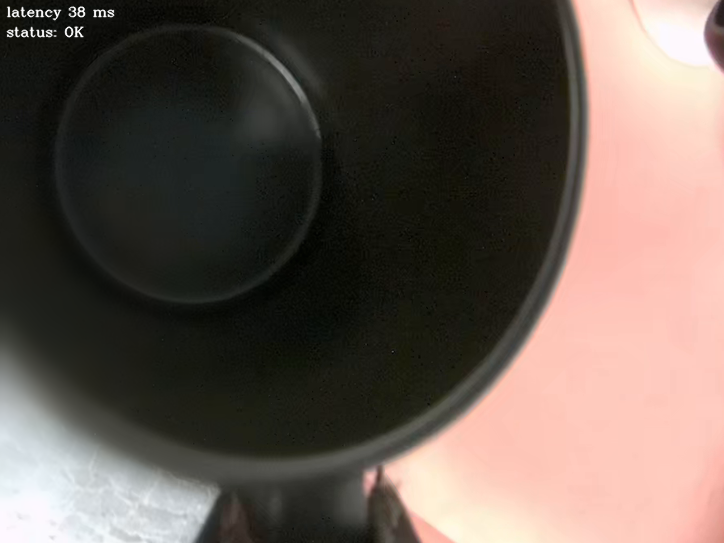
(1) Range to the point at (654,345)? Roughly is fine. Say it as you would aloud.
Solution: Twenty-two centimetres.
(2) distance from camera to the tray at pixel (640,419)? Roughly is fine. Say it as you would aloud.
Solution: Twenty-two centimetres.
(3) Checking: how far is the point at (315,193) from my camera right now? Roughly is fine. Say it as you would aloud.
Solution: Thirteen centimetres.
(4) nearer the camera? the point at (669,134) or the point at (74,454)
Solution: The point at (74,454).
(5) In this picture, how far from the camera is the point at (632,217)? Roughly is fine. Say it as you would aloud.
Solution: Twenty-one centimetres.
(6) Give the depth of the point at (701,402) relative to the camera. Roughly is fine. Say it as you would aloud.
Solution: Twenty-three centimetres.
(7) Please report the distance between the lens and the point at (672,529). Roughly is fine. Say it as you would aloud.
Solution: Twenty-three centimetres.
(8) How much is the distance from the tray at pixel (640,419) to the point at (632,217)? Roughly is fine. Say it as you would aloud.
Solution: Seven centimetres.
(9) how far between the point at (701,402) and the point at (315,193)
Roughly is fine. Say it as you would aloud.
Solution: Eighteen centimetres.
